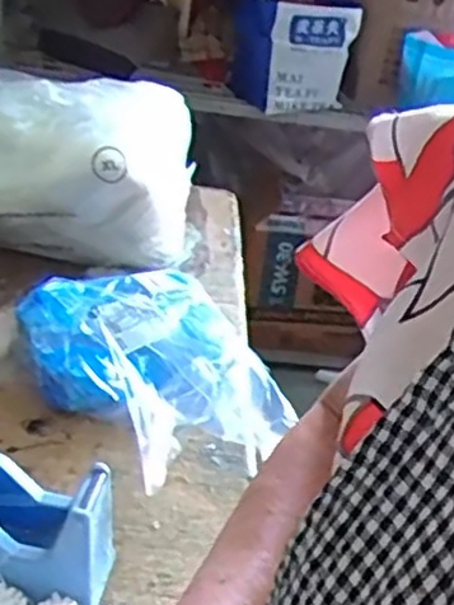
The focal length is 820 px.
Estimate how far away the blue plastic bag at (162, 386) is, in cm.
76.2
